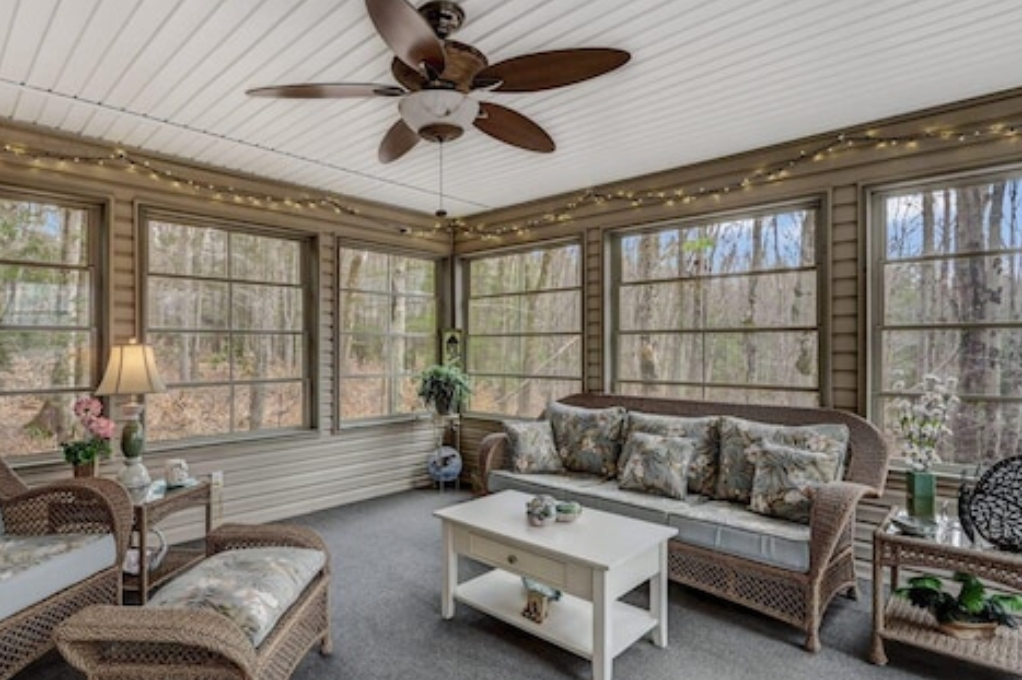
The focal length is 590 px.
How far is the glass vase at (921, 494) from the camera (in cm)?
278.7
